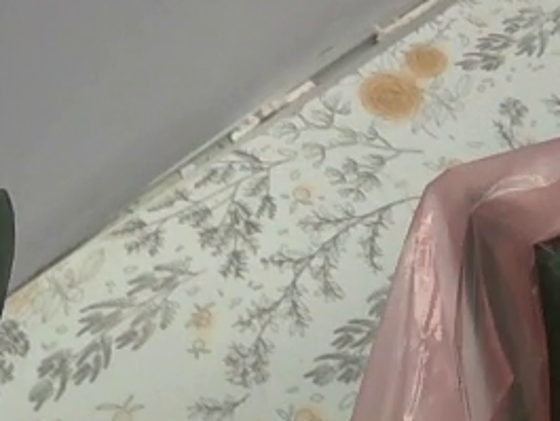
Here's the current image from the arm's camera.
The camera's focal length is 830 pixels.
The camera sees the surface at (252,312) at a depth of 17.5 inches.
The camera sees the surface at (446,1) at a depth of 22.9 inches.
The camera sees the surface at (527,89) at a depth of 21.2 inches.
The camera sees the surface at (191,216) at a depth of 18.6 inches.
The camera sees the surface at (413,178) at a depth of 19.5 inches.
